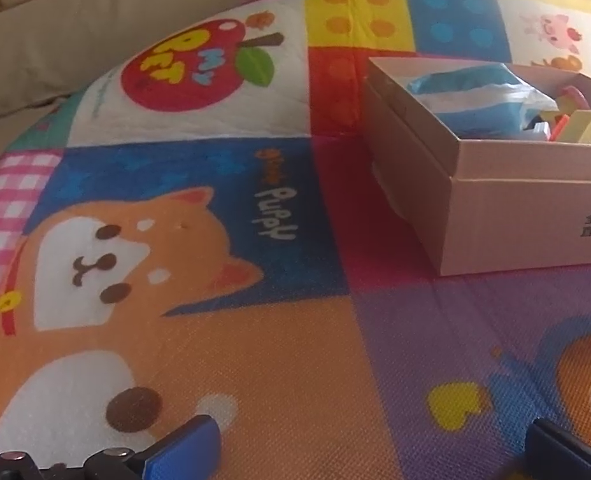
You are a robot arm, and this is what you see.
depth reading for pixel [110, 393] - 17.3 centimeters.
depth at pixel [502, 35] - 41.5 centimeters.
straight-line distance pixel [463, 75] to pixel [30, 275] - 27.4 centimeters.
pixel [30, 275] observed depth - 24.7 centimeters.
pixel [463, 75] distance from lens - 25.3 centimeters.
depth reading for pixel [526, 475] - 12.5 centimeters.
deeper object, pixel [42, 402] vs pixel [448, 32] - Pixel [448, 32].
